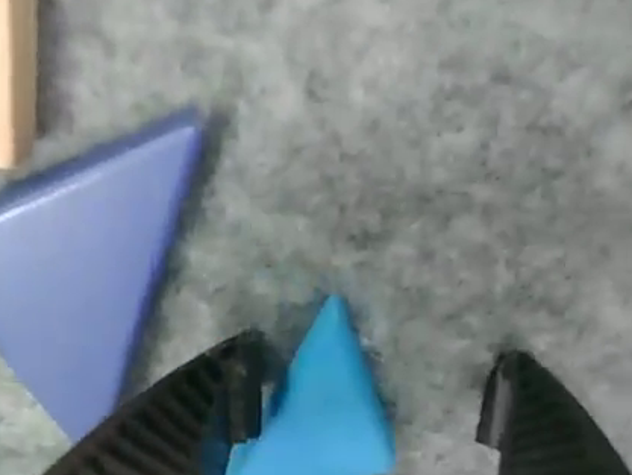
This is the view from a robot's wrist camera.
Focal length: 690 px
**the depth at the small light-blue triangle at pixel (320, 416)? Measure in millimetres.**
Close to 122 mm.

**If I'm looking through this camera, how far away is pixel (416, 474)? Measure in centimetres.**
Roughly 12.9 cm from the viewpoint.

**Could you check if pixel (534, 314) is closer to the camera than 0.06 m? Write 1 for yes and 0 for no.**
0

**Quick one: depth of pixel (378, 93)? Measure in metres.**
Roughly 0.095 m.

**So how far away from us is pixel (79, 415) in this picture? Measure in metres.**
It's about 0.118 m away.

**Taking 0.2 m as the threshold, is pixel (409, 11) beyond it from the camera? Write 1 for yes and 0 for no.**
0

